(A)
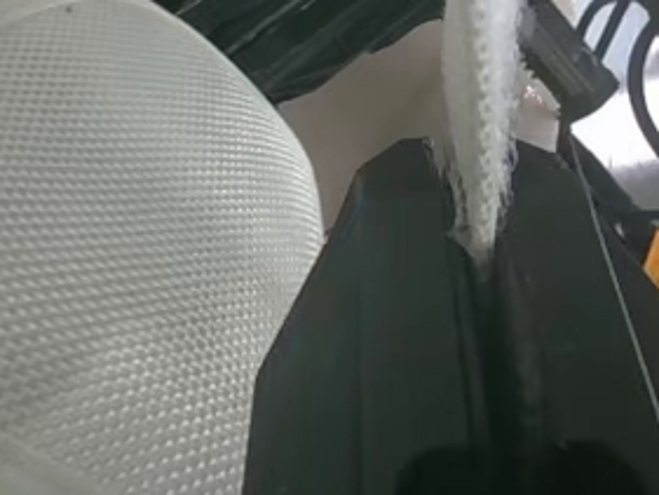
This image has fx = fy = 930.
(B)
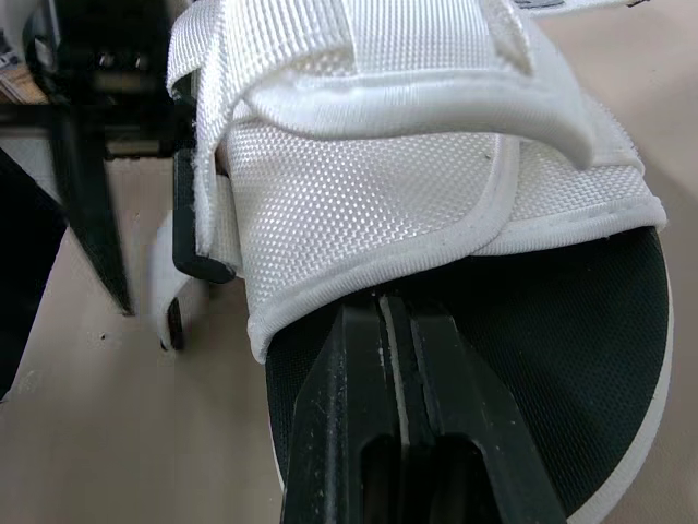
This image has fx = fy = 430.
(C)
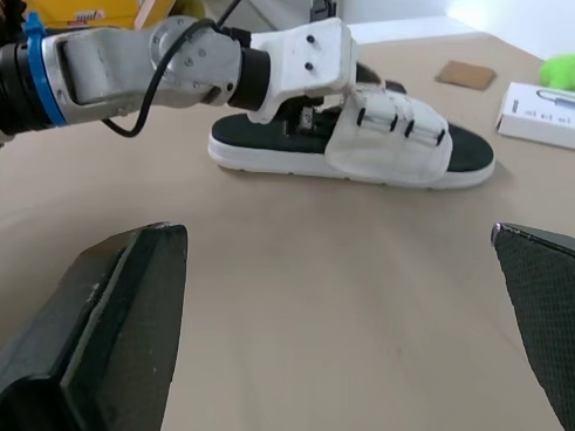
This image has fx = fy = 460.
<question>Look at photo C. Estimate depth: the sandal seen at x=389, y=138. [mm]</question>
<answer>363 millimetres</answer>
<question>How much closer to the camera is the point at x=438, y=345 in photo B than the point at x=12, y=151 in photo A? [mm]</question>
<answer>47 millimetres</answer>
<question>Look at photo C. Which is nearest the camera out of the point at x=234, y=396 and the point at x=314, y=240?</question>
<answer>the point at x=234, y=396</answer>
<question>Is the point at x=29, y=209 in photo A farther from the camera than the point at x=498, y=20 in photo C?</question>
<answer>no</answer>
